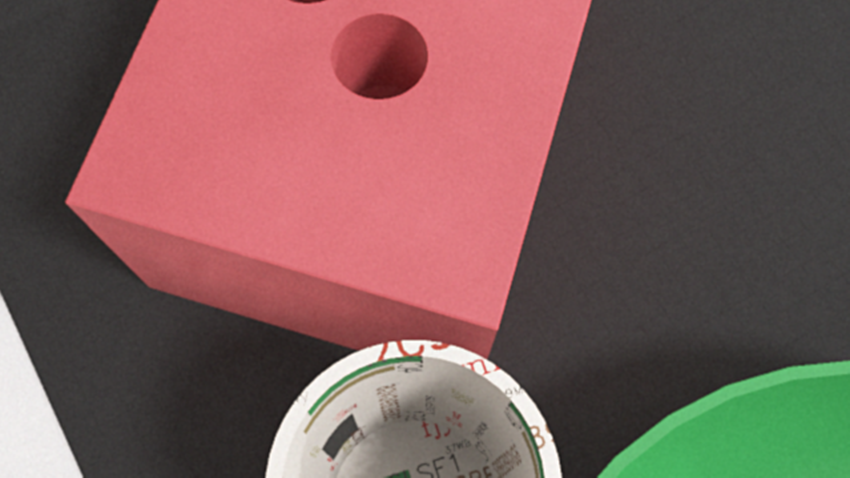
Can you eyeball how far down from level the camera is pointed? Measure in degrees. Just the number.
71
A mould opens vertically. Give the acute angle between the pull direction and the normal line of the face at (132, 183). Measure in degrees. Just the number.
0
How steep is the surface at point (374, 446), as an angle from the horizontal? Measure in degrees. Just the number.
0
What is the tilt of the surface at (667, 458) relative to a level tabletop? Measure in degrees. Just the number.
59
